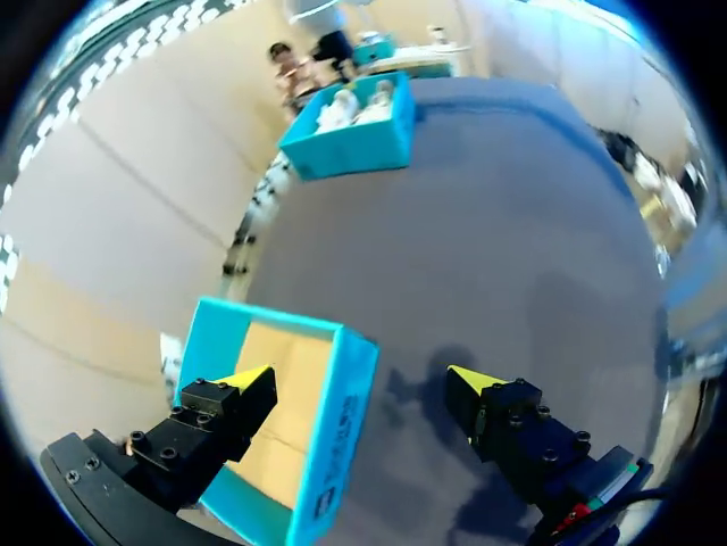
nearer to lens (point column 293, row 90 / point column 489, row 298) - Point column 489, row 298
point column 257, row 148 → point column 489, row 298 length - 93.3 inches
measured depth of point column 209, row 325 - 14.9 inches
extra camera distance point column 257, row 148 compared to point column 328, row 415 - 66.6 inches
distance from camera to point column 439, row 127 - 21.9 inches
